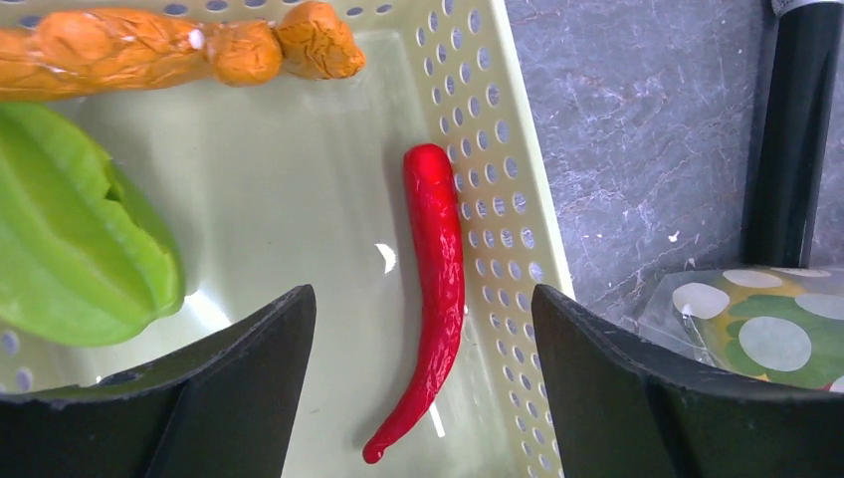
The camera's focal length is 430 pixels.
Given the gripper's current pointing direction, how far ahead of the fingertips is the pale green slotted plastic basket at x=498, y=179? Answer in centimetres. 5.7
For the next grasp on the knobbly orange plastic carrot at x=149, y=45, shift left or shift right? left
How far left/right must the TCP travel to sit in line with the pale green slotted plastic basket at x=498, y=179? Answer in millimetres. right by 32
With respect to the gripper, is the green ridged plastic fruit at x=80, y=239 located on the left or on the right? left
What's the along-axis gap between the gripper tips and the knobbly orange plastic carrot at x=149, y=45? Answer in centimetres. 5.6
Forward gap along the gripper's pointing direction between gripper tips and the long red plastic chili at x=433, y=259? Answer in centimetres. 4.6
